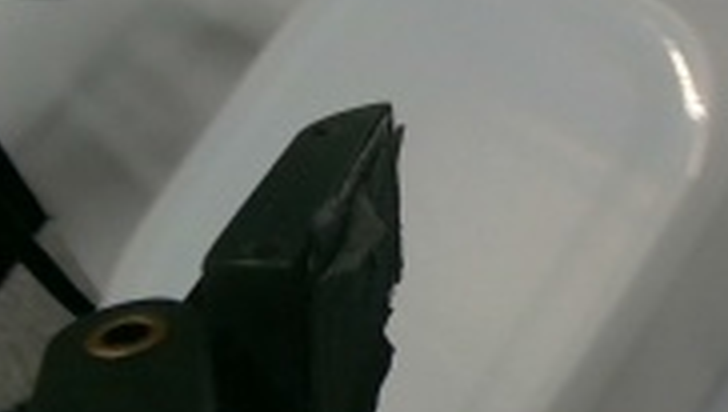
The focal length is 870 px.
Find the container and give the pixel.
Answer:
(506,162)

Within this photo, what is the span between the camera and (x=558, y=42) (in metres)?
0.156

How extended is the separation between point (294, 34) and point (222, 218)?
4.4 centimetres

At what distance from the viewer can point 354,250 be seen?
7.9cm

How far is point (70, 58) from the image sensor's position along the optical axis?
396mm

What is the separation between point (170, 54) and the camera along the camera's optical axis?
1.152 feet

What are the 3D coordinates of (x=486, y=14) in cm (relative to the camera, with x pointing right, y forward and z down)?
(2.4, 16.7, -3.7)

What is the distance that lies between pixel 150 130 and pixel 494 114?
204 mm

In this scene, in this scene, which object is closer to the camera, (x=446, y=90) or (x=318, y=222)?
(x=318, y=222)

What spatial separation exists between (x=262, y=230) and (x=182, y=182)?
0.132 meters

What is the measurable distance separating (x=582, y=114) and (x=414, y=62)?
1.51 inches

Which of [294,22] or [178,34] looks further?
[178,34]

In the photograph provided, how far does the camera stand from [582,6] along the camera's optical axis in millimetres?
155

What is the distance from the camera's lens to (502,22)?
164 millimetres

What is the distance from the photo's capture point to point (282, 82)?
19.8cm

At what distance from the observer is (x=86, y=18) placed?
1.317ft

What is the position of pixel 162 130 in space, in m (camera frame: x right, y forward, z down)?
(-0.070, 0.334, -0.028)
